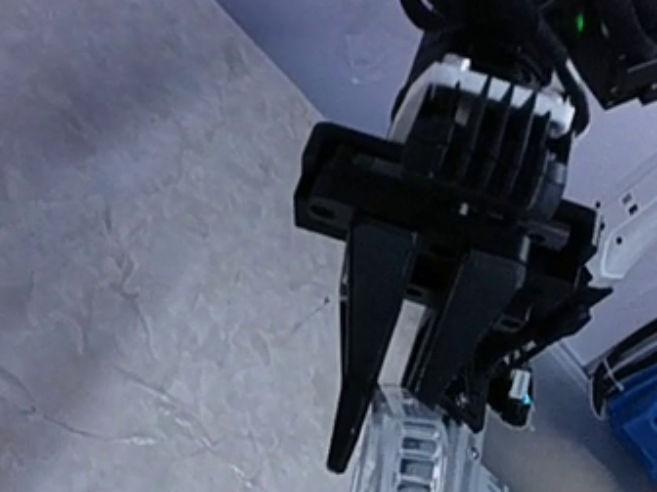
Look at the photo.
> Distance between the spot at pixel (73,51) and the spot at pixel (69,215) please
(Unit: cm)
Around 15.3 centimeters, point to point.
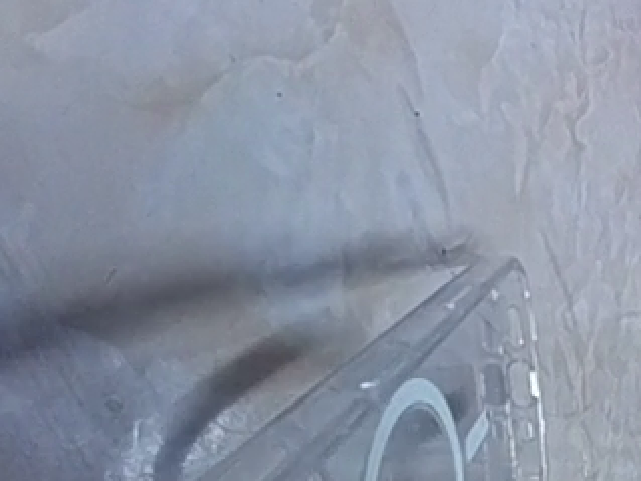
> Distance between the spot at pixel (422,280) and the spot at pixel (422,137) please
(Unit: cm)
Around 3.4 centimeters, point to point.
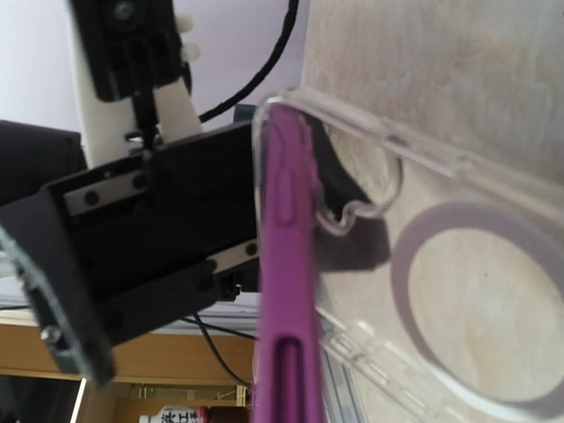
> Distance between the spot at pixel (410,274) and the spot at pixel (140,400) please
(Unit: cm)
Around 697.6 centimeters, point to point.
